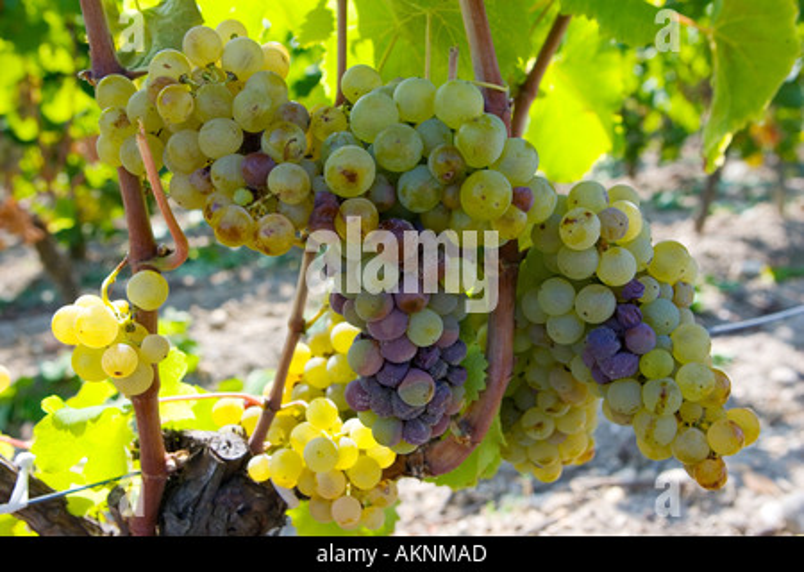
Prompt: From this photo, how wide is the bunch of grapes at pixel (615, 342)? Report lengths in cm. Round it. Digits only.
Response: 6

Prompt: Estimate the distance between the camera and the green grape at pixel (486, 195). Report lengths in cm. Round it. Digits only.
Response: 30

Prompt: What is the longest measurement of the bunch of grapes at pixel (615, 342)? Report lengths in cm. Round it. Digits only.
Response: 10

